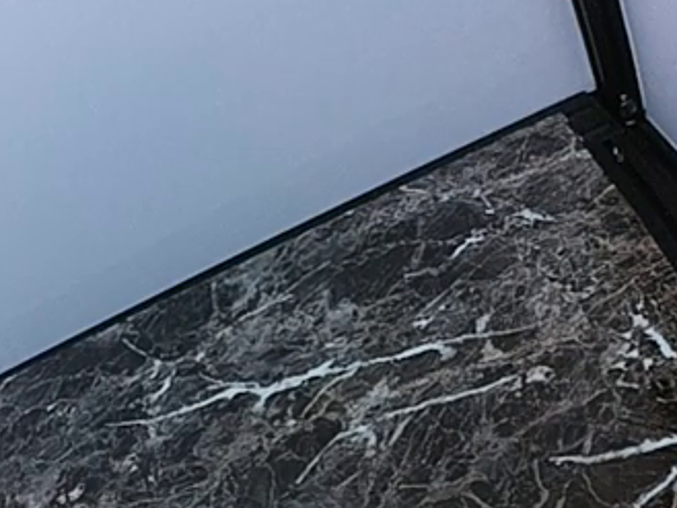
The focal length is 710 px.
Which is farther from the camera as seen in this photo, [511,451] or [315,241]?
[315,241]

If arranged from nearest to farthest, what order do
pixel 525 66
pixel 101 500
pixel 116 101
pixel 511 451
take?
pixel 511 451 → pixel 101 500 → pixel 116 101 → pixel 525 66

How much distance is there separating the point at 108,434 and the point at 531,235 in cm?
35.1

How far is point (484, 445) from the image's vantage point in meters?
0.380

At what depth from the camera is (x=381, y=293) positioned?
0.493 metres

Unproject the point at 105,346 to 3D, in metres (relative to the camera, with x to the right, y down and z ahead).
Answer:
(-0.204, 0.081, 0.594)

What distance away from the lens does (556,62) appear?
1.812 feet

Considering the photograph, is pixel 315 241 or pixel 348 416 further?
pixel 315 241

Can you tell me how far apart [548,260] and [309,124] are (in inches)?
8.66

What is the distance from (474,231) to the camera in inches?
19.48

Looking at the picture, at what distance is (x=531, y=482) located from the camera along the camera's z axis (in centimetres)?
35.2

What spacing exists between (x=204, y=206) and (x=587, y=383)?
0.350 meters

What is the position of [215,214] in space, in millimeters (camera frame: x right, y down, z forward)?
(-105, -34, 595)

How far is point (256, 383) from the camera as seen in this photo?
0.487 metres

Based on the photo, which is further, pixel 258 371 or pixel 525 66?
pixel 525 66

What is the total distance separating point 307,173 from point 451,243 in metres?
0.149

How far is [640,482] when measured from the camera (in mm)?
324

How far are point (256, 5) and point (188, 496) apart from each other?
348mm

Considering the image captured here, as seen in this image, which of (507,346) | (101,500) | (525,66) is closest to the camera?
(507,346)

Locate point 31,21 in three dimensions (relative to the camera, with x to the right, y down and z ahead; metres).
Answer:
(-0.219, -0.173, 0.462)

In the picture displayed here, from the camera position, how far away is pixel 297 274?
0.547 meters

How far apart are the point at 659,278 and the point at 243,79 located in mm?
328

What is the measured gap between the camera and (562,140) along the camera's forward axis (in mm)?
514
